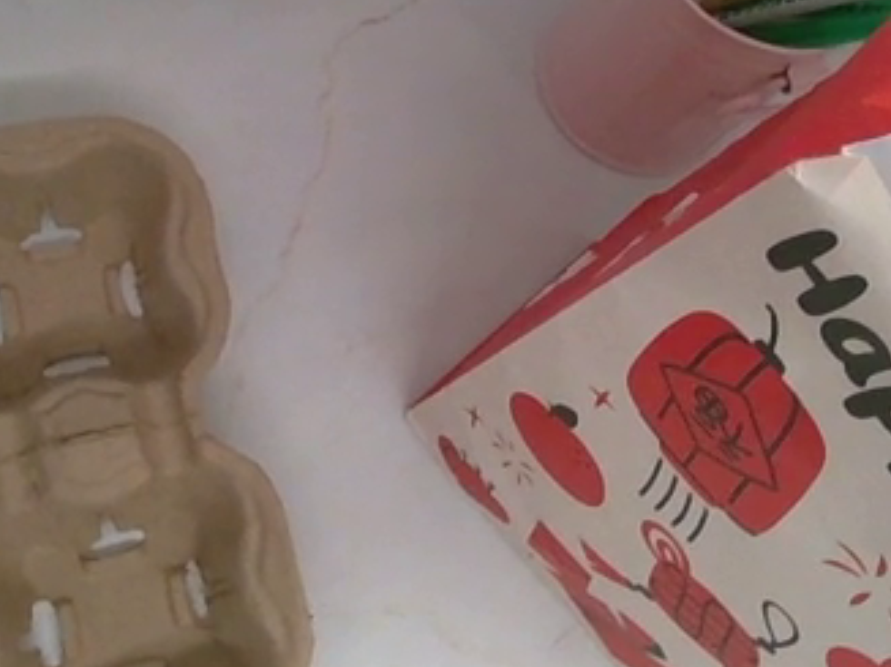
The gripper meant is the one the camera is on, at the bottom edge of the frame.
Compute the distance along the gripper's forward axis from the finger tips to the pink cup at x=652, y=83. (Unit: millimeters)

Estimated 313 millimeters.

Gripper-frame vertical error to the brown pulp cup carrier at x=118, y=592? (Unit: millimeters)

Go 186 millimeters down.

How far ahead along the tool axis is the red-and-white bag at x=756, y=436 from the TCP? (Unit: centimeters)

That'd be 10.7 centimeters.

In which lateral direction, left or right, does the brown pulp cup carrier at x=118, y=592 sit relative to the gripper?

From what I can see, left.

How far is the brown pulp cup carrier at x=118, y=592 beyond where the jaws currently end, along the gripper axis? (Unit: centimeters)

Looks like 20.0 centimeters.

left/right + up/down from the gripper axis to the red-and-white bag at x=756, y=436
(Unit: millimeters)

The gripper should go 57 millimeters to the right and 55 millimeters down.

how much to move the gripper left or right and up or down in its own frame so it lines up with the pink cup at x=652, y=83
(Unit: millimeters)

To center the pink cup at x=652, y=83 on the tool axis, the gripper moves 68 millimeters to the right and 46 millimeters down.

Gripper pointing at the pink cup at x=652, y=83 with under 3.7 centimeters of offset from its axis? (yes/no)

no

